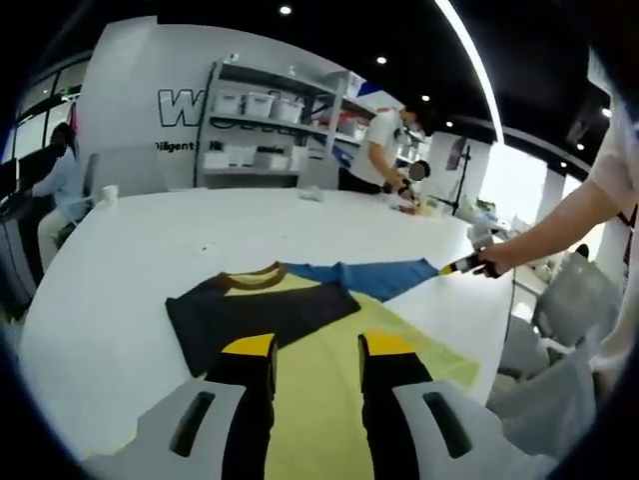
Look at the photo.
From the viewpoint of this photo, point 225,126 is 212.2 cm away.
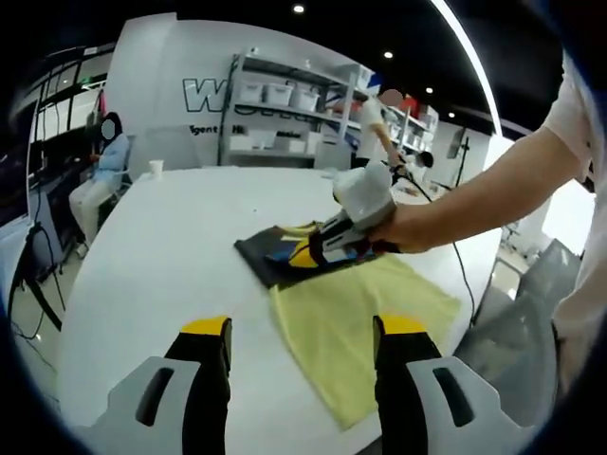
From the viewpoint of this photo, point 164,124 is 177.5 cm away.
